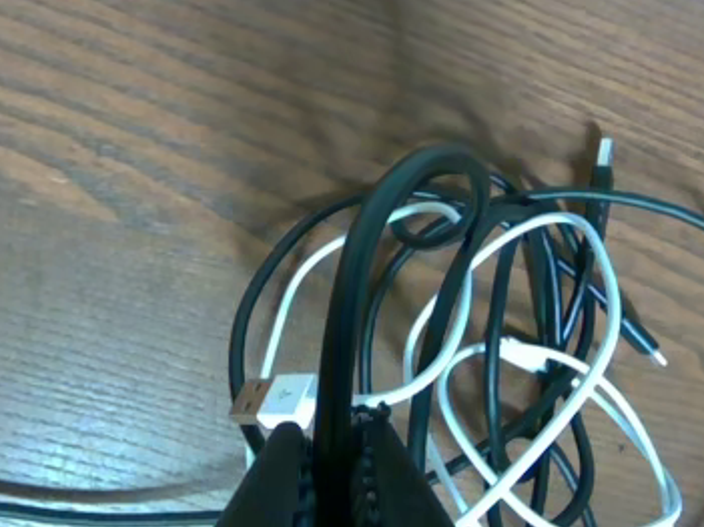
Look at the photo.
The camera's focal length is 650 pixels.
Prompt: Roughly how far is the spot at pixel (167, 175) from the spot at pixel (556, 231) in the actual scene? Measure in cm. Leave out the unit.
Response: 15.2

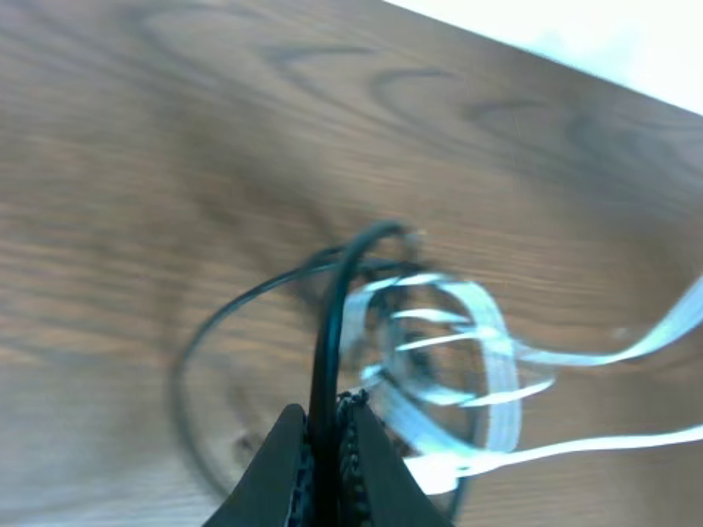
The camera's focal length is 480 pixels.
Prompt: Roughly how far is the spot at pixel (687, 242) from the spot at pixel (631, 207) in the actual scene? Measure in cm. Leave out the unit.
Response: 9.3

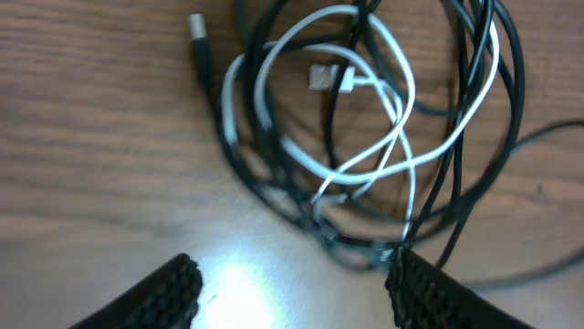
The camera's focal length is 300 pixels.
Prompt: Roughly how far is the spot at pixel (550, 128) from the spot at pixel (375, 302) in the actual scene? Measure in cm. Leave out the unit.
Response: 17.2

